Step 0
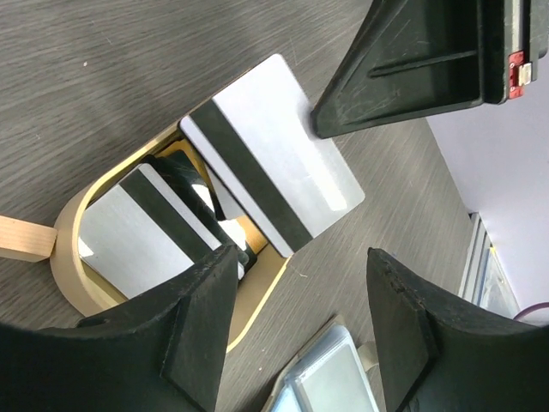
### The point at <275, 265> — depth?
Roughly 8.8 in

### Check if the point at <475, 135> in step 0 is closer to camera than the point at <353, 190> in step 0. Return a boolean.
False

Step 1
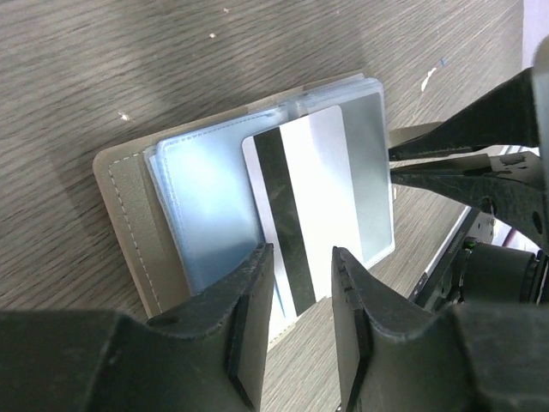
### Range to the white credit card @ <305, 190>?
Roughly 6.1 in

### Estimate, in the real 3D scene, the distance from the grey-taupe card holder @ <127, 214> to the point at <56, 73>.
Roughly 1.7 in

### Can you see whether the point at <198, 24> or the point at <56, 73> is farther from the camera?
The point at <198, 24>

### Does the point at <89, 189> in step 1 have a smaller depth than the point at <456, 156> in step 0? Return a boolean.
True

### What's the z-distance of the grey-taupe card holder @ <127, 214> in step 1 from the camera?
Roughly 4.7 in

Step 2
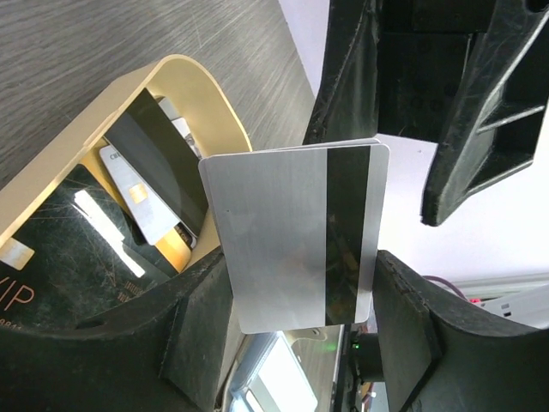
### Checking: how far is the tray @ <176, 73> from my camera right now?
Roughly 8.7 in

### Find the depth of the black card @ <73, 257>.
Roughly 6.4 in

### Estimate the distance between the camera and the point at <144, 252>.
Roughly 7.8 in

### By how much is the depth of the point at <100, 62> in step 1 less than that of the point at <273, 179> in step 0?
2.3 in

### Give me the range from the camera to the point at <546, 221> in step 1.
Roughly 4.1 in

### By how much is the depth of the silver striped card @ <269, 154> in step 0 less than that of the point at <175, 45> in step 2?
4.3 in

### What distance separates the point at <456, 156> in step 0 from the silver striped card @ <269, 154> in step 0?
Roughly 20.6 in

